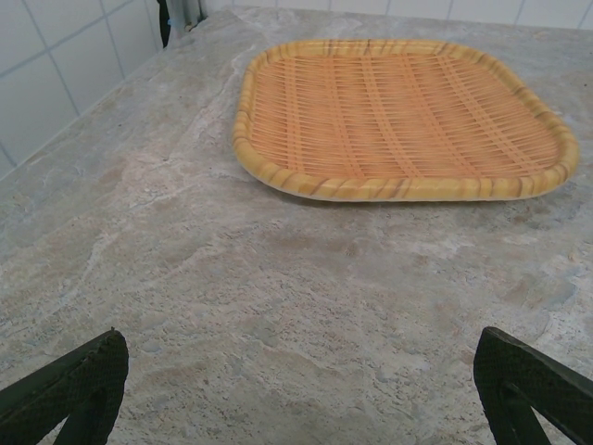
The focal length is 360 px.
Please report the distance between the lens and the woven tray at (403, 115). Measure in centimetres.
Close to 25.9 cm.
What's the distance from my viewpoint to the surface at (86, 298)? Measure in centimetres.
Close to 16.2 cm.
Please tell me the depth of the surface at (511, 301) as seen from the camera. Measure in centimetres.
It's roughly 16.0 cm from the lens.
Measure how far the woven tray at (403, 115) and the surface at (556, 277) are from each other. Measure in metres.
I'd say 0.144 m.
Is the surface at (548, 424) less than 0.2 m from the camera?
yep
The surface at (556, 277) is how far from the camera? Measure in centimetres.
I'd estimate 16.9 cm.
